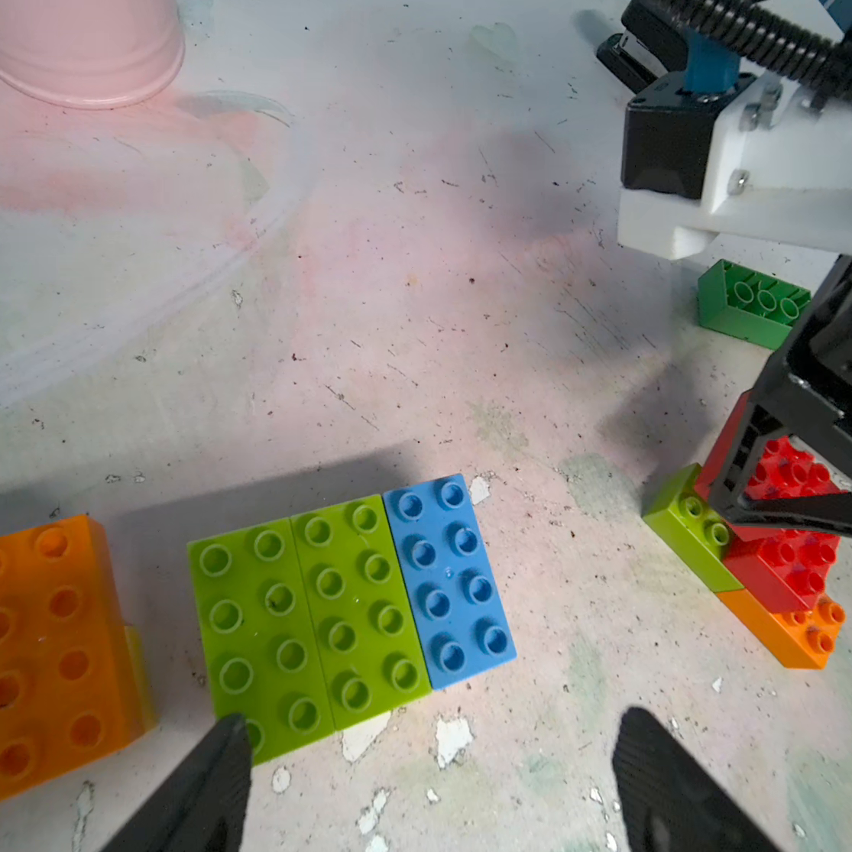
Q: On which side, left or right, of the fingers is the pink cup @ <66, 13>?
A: Left, I think.
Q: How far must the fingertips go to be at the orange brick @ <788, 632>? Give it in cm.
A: It measures 21.3 cm.
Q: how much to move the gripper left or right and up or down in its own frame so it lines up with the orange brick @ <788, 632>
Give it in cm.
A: Move 16.0 cm right and 9.4 cm down.
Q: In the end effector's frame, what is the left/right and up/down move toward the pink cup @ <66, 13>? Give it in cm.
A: The gripper should go 14.9 cm left and 13.4 cm up.
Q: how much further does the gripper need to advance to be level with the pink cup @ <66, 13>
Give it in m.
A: Estimated 0.195 m.
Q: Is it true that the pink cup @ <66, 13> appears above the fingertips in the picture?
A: Yes.
